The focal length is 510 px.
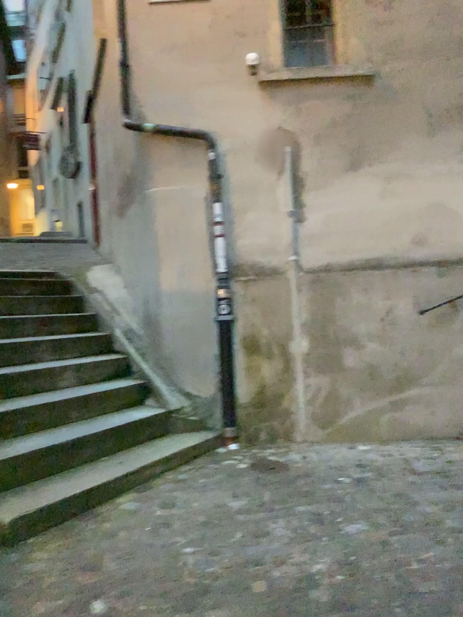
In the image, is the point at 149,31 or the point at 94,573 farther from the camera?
the point at 149,31

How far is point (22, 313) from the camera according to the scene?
4.49 meters

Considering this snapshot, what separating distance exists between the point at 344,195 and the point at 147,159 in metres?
1.62

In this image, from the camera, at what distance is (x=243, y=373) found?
3908 millimetres

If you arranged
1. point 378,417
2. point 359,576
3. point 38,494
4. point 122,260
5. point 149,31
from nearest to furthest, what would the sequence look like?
point 359,576, point 38,494, point 378,417, point 149,31, point 122,260

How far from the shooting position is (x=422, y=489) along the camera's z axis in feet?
9.49

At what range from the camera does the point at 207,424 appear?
3.87m

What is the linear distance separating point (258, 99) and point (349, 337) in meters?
2.05

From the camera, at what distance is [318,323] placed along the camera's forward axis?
12.9 feet

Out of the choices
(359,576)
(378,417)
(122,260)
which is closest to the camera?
(359,576)

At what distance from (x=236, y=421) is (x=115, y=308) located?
1654 mm

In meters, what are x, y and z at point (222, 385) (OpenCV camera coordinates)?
(-0.07, 0.64, 3.88)

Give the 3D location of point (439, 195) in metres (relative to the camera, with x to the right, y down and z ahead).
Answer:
(1.67, -0.85, 4.10)

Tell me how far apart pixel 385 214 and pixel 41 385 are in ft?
9.60

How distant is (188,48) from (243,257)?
1.76 m

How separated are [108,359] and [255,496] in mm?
1971

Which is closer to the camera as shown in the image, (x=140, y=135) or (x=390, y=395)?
(x=390, y=395)

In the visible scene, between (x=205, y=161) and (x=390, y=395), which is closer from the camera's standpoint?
(x=390, y=395)

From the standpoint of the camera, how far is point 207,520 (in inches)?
102

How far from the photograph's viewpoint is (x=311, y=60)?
14.3 ft

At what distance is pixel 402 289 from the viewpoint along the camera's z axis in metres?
3.97

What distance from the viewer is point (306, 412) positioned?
12.6 feet

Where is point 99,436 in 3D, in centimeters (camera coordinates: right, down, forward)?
(-87, 89, 337)
